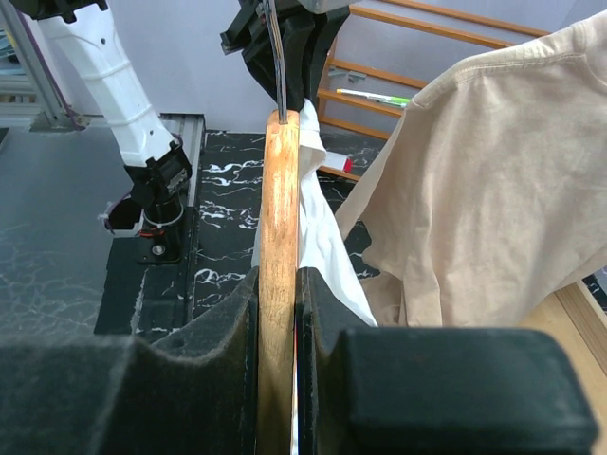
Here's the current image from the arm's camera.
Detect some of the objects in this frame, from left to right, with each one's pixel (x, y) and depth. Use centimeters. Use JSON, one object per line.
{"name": "red and white box", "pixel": [338, 161], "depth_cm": 76.9}
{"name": "green and white marker", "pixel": [401, 102], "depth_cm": 67.0}
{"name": "beige cloth garment", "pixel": [487, 198], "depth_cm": 38.3}

